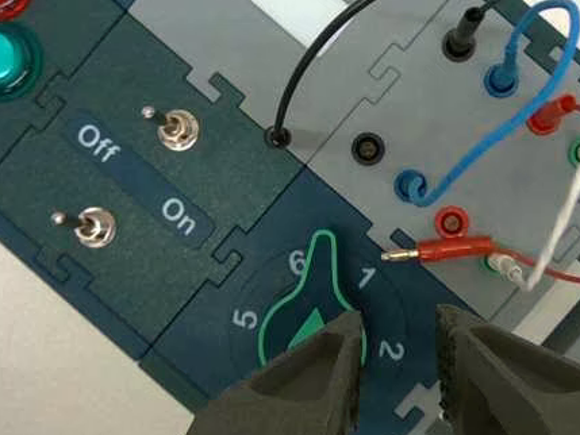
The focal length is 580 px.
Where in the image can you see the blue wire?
(483,145)

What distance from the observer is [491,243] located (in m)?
0.217

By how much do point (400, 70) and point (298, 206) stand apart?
0.227ft

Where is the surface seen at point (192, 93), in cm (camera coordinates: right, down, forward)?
(-3.9, -5.1, 24.5)

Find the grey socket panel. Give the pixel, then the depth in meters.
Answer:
(338,146), 0.235 meters

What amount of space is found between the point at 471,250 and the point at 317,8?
11.7cm

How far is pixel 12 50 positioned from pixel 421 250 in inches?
7.21

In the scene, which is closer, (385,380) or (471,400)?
(471,400)

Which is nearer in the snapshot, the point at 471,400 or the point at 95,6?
the point at 471,400

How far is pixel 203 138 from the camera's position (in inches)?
9.61

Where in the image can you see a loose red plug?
(454, 249)

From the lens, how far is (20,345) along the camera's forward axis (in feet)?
1.147

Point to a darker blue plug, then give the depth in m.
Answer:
[499, 79], 0.217 m

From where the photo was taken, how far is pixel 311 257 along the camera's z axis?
8.90 inches

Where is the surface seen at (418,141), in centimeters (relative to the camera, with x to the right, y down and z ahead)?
(5.3, -3.1, 23.0)

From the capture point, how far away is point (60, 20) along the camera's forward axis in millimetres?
253

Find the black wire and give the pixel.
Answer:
(352, 12)

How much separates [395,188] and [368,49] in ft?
0.191

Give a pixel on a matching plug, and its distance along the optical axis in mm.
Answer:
[410, 185], 227 mm

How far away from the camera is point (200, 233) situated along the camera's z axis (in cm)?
24.4

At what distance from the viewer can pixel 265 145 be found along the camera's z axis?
0.787 feet

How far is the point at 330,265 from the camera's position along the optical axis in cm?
22.3
